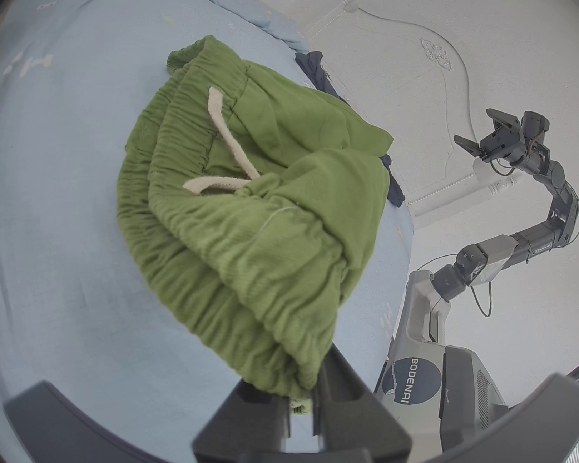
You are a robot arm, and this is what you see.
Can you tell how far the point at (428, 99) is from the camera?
0.619 meters
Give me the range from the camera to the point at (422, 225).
0.787 meters
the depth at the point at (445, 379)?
0.139 meters
